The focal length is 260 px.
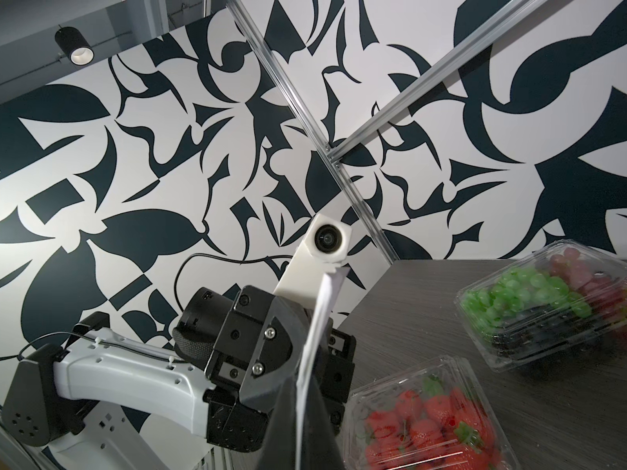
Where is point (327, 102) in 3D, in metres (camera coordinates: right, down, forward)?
(0.038, -0.355, 0.764)

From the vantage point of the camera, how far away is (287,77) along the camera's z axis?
0.824 meters

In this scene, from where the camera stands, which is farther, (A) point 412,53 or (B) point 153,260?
(B) point 153,260

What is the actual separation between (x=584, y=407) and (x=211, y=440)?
42.9 centimetres

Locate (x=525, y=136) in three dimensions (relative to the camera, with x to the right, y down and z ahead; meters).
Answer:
(0.369, -0.160, 0.478)

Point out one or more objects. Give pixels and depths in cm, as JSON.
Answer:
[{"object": "sheet", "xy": [319, 321], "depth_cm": 8.4}]

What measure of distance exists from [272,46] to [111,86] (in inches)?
17.82

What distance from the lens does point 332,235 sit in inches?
8.02

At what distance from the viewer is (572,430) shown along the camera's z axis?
316 mm

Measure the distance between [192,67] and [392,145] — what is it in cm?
59.3

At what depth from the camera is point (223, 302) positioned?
0.260 meters

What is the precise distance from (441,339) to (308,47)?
2.385 feet

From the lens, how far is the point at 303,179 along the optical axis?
855mm

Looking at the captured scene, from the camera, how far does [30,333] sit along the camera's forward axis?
21.41 inches

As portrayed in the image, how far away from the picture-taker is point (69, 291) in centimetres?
57.8

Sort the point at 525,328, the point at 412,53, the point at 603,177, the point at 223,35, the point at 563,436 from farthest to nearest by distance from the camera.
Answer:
the point at 223,35 > the point at 412,53 > the point at 603,177 > the point at 525,328 > the point at 563,436

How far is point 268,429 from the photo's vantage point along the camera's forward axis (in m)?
0.071

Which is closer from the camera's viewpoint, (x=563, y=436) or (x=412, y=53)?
(x=563, y=436)
